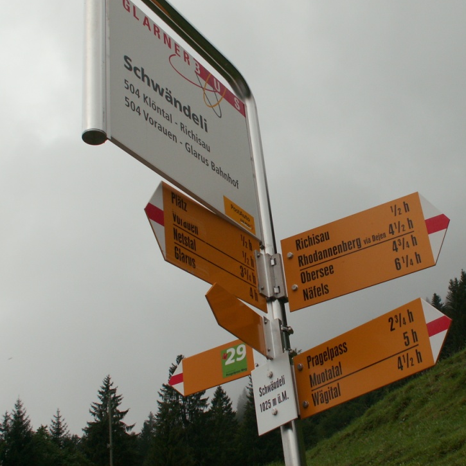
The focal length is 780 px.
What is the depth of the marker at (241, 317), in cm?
215.5
